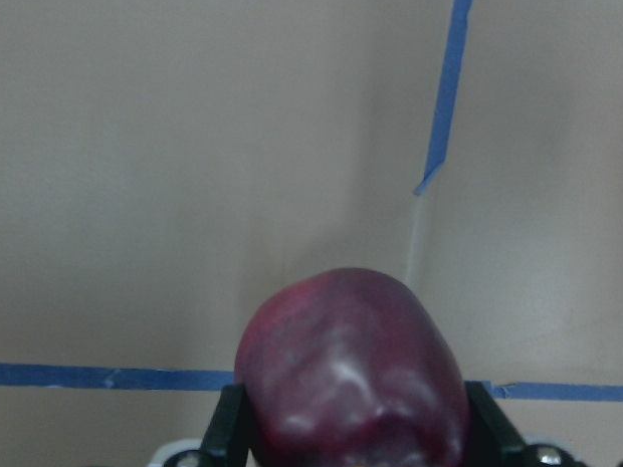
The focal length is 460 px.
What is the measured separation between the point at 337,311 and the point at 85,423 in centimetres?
13.9

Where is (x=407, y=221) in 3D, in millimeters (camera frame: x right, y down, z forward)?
(47, -6, 228)

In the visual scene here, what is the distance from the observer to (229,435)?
124 millimetres

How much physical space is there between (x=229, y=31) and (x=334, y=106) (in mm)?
56

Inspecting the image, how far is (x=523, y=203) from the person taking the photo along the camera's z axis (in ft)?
0.786

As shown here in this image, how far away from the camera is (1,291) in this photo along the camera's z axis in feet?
0.641

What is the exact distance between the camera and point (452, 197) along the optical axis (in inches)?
9.10

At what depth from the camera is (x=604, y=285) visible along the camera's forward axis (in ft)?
0.841

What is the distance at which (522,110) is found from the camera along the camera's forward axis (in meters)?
0.233

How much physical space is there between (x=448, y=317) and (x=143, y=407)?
15.4 centimetres

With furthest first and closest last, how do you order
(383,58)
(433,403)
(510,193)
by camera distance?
(510,193)
(383,58)
(433,403)

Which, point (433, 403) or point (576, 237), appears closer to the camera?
point (433, 403)

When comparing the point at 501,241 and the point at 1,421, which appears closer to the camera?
the point at 1,421

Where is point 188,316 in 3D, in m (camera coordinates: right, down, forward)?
(-0.056, 0.038, 0.212)

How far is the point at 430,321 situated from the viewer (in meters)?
0.157

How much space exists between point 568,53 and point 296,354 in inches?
8.19

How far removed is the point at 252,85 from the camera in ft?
0.673

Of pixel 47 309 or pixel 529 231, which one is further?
pixel 529 231

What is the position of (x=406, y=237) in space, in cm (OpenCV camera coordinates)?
(4.7, 0.2, 22.9)

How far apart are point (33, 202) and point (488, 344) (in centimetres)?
22.8

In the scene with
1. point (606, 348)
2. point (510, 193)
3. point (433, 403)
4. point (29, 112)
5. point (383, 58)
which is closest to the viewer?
point (433, 403)

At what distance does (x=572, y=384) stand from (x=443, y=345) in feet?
0.523

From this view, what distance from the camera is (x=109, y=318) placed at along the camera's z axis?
0.205 m
